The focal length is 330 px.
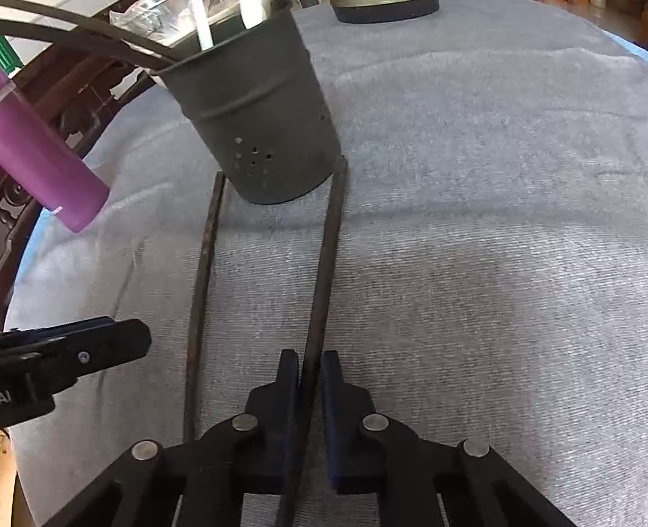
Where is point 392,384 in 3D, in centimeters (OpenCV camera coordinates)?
(2.7, 4.7, 11.9)

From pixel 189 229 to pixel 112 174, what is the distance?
203mm

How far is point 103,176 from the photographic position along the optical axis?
12.38 inches

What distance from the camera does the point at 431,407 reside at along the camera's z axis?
0.110 metres

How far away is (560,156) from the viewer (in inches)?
5.99

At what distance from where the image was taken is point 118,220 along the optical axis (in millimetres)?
240

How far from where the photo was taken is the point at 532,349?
109 millimetres

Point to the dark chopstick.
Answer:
[328,260]

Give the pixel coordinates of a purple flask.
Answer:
[26, 143]

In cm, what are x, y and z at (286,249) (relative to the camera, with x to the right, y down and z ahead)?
(-1.9, -0.7, 16.8)

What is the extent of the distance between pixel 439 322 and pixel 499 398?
4.1cm

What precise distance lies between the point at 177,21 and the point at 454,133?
0.349 m

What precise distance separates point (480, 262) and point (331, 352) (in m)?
0.077

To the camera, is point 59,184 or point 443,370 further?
point 59,184

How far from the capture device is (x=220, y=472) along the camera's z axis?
5.8 cm

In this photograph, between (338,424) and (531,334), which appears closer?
(338,424)

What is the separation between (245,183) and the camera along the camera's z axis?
0.180m

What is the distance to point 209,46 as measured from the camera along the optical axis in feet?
0.492

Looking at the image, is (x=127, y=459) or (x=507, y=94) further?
(x=507, y=94)
